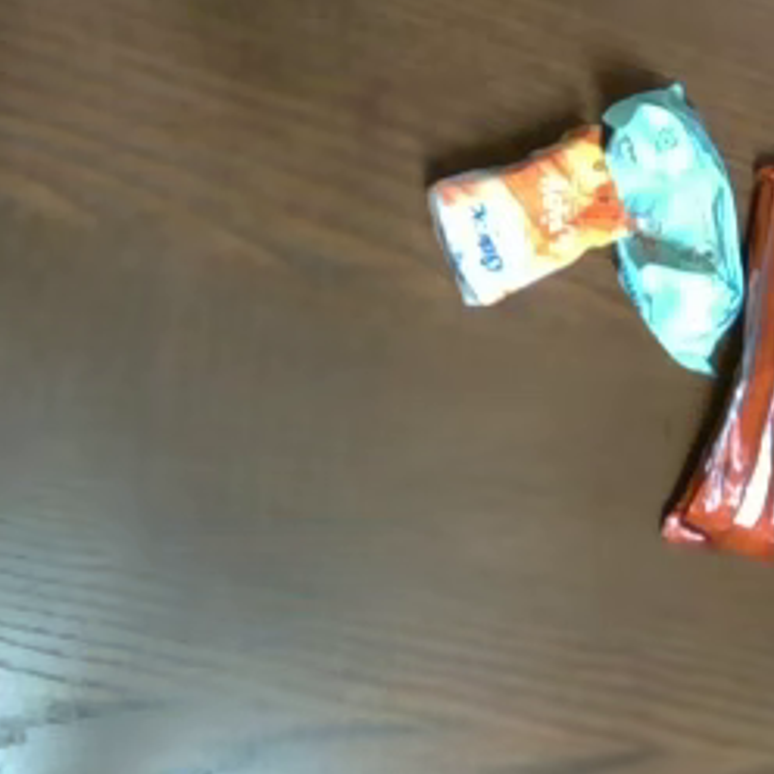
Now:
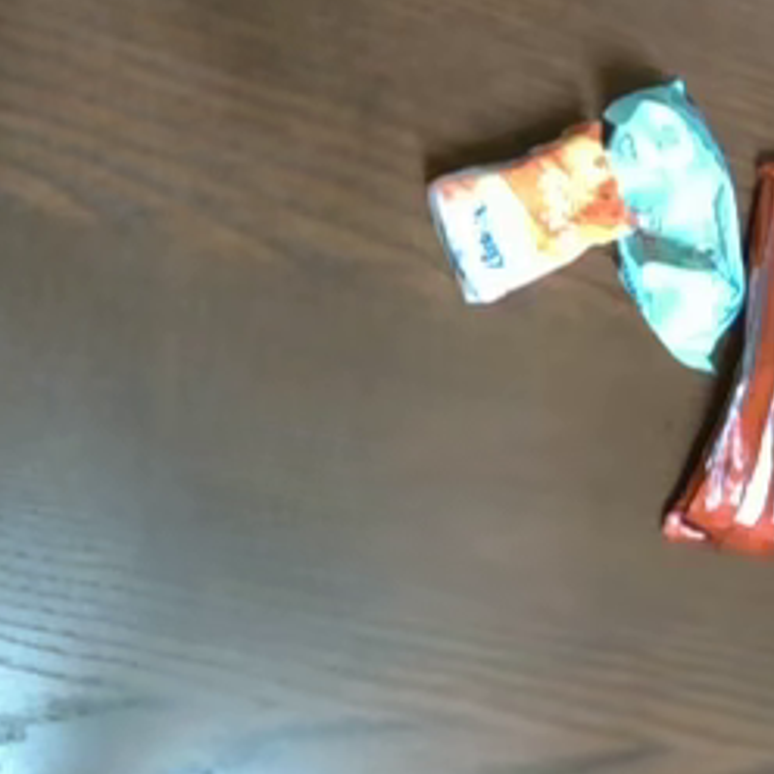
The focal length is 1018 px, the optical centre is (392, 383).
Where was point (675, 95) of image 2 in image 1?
[673, 98]
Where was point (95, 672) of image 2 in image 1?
[94, 675]
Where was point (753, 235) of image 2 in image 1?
[752, 238]
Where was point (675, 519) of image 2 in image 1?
[674, 521]
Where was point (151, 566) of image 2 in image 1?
[150, 568]
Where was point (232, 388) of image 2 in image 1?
[231, 391]
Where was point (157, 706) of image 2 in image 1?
[157, 709]
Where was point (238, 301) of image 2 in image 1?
[238, 304]
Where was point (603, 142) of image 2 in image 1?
[602, 145]
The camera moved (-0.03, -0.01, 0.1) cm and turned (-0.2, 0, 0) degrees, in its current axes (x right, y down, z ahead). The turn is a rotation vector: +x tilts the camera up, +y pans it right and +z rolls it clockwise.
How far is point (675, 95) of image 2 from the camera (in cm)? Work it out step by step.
Same point in image 1: (673, 98)
Lens distortion: small
With the camera's turn undone = (673, 98) rotated by (0.2, 0, 0) degrees = (673, 94)
Shift in x = 673 - 675 = -2 px, too small to triangulate
Depth ≈ 40.8 cm
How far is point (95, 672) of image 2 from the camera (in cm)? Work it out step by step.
Same point in image 1: (94, 675)
Lens distortion: small
With the camera's turn undone = (94, 675) rotated by (0.2, 0, 0) degrees = (94, 671)
Shift in x = 94 - 95 = -1 px, too small to triangulate
Depth ≈ 40.5 cm
